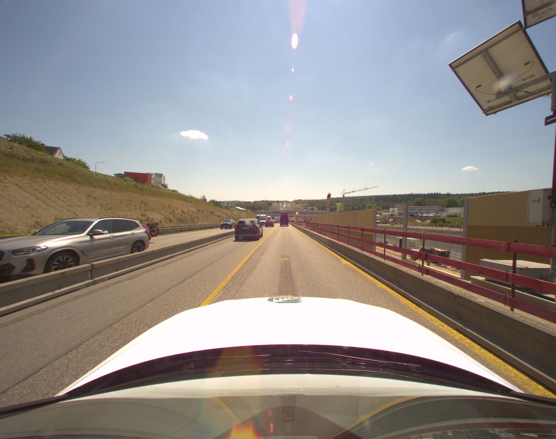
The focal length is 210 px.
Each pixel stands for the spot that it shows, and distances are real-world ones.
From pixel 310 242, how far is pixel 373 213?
9307mm

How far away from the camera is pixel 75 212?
19146mm

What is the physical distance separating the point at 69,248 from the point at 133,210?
86.3ft

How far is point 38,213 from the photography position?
52.6 feet

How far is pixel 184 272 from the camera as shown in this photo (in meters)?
6.13

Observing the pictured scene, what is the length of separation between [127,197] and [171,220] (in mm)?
6690

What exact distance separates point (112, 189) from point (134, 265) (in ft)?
103

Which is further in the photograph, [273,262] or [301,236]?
[301,236]

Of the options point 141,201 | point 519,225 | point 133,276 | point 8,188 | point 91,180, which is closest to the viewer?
point 133,276

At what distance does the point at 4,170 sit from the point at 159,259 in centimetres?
2299

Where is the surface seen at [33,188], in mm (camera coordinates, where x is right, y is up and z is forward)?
(-22313, 2660, 18700)

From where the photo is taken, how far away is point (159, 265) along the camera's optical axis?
283 inches

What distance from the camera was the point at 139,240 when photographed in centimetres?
842

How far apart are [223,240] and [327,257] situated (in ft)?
30.6

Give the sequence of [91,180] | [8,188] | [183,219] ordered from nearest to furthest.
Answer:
[8,188], [91,180], [183,219]

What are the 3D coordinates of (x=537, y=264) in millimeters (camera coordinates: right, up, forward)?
(5020, -896, 4092)

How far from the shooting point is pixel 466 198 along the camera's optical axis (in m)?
9.70

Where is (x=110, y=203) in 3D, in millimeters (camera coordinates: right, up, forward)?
(-21043, 1822, 25545)

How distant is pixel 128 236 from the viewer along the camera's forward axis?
26.5ft

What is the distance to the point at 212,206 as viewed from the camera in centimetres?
7220

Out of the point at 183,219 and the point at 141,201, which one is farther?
the point at 183,219

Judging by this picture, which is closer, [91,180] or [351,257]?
[351,257]

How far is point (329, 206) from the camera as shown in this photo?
67.9 m
